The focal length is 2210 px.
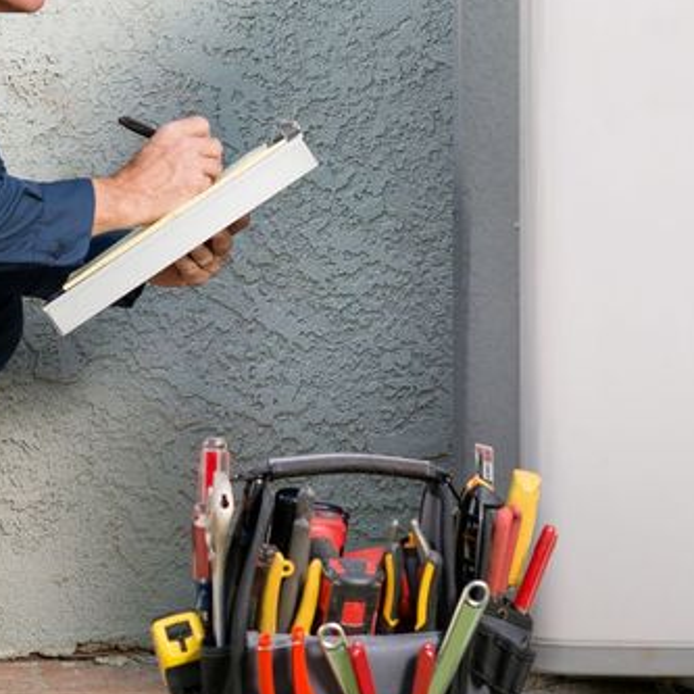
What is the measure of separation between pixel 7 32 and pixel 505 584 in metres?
1.51

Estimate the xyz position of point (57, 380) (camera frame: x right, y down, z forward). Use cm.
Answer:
(-52, 6, 393)

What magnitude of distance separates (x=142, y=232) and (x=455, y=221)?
0.60 metres

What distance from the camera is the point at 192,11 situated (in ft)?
12.8

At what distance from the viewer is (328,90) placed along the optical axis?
3.94 m

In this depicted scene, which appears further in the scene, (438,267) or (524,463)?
(438,267)

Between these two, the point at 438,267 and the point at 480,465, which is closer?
the point at 480,465

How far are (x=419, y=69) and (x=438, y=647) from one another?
1.43 meters

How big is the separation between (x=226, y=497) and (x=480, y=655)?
397mm

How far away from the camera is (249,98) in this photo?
393 centimetres

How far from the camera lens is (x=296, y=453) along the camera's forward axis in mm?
3956

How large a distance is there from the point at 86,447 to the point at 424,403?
0.61 m

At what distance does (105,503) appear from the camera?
156 inches

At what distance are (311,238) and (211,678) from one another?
1300mm

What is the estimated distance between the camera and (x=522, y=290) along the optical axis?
3281 mm

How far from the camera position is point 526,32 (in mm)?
3242

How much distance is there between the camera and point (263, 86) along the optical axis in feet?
12.9

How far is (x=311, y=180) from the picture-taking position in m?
3.95

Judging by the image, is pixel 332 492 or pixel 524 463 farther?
pixel 332 492

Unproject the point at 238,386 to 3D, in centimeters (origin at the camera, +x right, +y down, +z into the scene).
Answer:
(-19, 7, 396)

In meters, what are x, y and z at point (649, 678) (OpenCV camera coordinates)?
(0.47, 0.52, 3.50)
